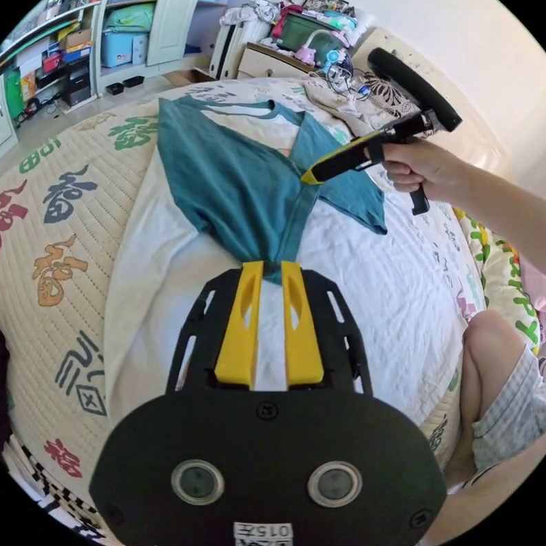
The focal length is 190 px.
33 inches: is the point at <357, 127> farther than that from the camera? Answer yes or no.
no

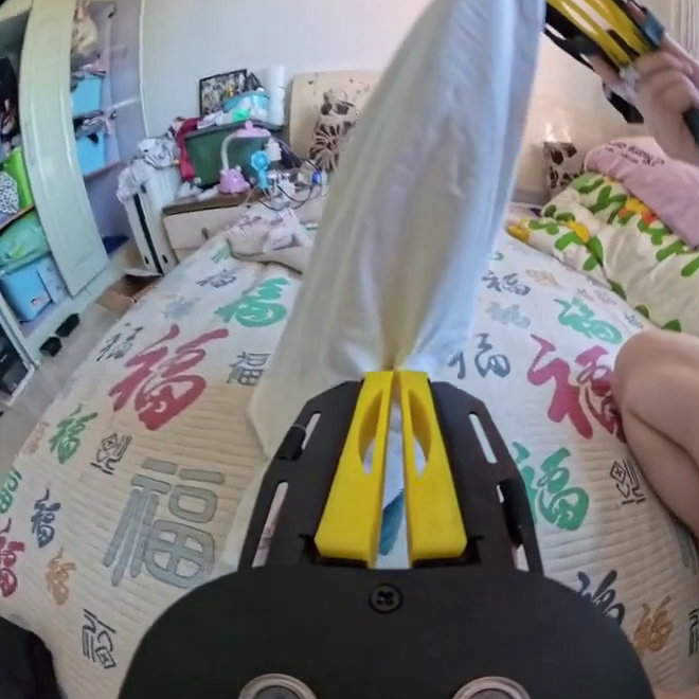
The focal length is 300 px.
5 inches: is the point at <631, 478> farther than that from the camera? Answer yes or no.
yes

